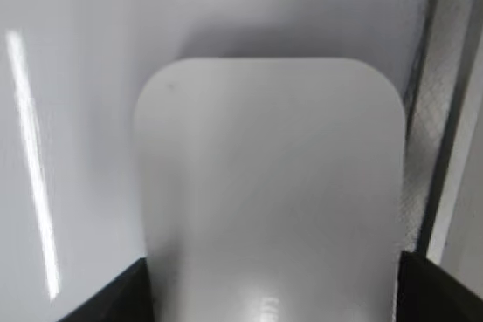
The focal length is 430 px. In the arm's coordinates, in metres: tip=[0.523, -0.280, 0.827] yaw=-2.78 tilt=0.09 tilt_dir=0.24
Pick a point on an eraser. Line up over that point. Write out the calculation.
Eraser: at (272, 236)
Spot straight below the gripper: (277, 283)
Error right in the image ~ 0.000 m
Error up in the image ~ 0.022 m
Image right, in the arm's axes = (cos(yaw), sin(yaw)) = (cos(-2.78), sin(-2.78)) = (-0.935, -0.354)
Image up, in the arm's axes = (-sin(yaw), cos(yaw)) = (0.354, -0.935)
Move = error right * image right + error up * image up = 0.000 * (-0.935, -0.354) + 0.022 * (0.354, -0.935) = (0.008, -0.021) m
New position = tip + move = (0.523, -0.280) + (0.008, -0.021) = (0.531, -0.301) m
Distance to move = sqrt(0.008**2 + (-0.021)**2) = 0.022 m
Lined up to begin with (within 0.02 m)? 0.022 >= 0.02, so no
